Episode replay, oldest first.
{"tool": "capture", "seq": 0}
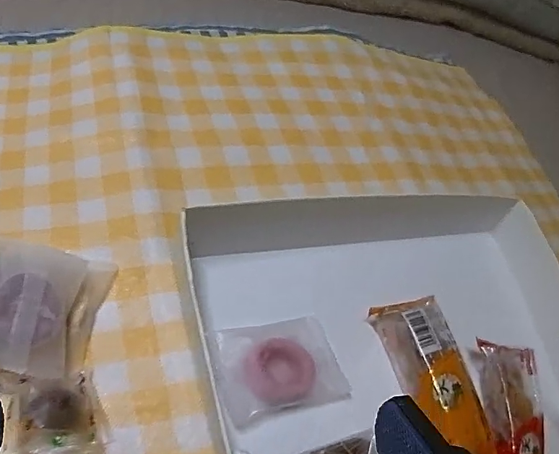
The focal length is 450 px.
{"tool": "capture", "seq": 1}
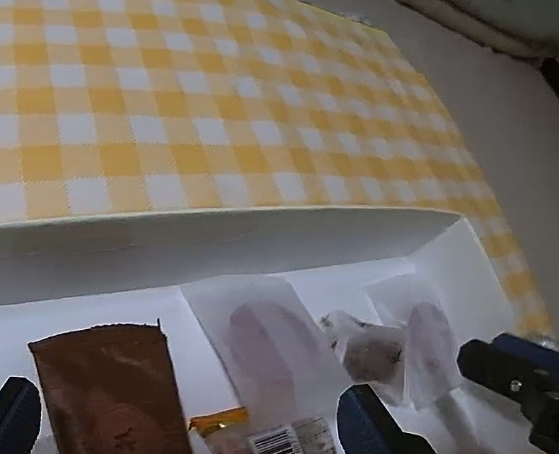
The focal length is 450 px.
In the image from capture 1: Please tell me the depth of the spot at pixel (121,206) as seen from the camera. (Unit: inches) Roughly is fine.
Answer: roughly 7 inches
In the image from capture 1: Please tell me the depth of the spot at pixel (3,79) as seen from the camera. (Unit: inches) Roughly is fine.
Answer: roughly 7 inches
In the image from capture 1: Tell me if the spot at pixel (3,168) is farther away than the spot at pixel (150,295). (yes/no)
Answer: no
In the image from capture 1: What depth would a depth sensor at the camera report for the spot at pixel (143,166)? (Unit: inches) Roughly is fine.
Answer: roughly 8 inches
